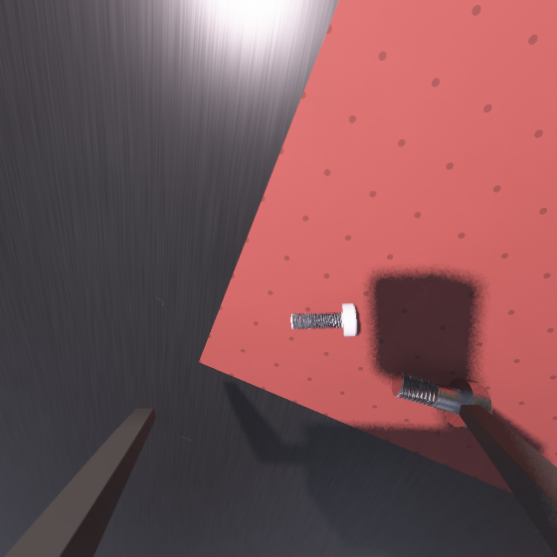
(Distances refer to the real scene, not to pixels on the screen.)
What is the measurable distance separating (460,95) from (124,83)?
0.12 meters

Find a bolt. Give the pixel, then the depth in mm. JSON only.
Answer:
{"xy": [328, 320], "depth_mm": 136}

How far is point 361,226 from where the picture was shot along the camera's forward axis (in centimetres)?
12.5

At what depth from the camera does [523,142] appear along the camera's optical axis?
105 mm

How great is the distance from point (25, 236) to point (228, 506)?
0.778ft

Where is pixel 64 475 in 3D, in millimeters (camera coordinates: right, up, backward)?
(-181, -167, -249)

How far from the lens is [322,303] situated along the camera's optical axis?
0.472 feet

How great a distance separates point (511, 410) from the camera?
0.511 ft

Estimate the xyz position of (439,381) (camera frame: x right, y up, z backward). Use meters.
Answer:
(0.084, -0.054, -0.154)

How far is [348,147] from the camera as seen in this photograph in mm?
113

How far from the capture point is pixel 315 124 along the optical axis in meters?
0.11

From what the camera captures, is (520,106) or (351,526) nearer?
(520,106)

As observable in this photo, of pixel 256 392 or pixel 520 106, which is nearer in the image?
pixel 520 106

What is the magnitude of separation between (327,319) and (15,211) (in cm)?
16.1

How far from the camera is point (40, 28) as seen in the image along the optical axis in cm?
11.0

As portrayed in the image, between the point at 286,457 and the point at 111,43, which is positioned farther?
the point at 286,457

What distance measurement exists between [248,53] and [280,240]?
0.07 metres

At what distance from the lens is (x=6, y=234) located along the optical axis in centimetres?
15.2
